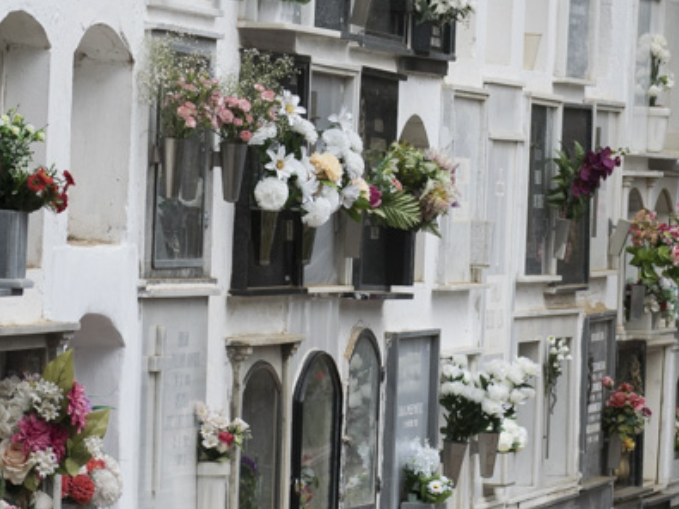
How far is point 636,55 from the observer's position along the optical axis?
1712 cm

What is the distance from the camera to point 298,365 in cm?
1170

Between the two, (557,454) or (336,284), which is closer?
(336,284)

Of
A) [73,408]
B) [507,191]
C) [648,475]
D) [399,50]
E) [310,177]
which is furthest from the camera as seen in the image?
[648,475]

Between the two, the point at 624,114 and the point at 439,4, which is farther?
the point at 624,114

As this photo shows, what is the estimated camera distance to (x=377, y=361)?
12.9 metres

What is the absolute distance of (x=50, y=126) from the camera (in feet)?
30.1

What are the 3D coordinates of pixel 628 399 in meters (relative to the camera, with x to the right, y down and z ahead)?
(1.96, 0.99, 16.78)

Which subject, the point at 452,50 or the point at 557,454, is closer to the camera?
the point at 452,50

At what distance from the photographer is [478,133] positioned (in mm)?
14298

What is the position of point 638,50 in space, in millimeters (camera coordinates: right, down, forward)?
(2086, -1421, 17146)

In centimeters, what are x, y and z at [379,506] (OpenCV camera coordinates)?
(21, 133, 1311)

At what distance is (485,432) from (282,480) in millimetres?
2769

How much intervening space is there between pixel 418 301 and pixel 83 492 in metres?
4.48

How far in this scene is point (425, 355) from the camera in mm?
13627

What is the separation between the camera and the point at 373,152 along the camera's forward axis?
12.4m

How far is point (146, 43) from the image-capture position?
10014 mm

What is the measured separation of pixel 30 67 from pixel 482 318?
19.3 feet

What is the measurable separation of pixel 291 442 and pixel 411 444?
6.45ft

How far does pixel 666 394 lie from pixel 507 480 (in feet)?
10.5

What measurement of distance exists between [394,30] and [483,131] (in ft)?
6.21

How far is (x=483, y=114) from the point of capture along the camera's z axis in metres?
14.3

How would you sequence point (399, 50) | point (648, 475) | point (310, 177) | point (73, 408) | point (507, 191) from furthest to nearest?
point (648, 475), point (507, 191), point (399, 50), point (310, 177), point (73, 408)
